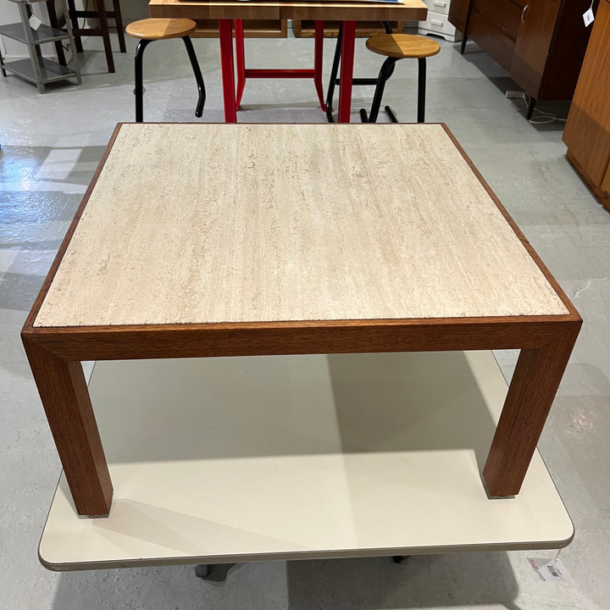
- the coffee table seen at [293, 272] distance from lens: 135.7 centimetres.
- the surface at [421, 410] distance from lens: 163.4 centimetres.
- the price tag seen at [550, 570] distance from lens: 166.6 centimetres.
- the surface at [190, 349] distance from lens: 125.6 centimetres.
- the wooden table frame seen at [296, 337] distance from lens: 126.5 centimetres.
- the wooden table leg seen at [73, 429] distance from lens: 129.4 centimetres.
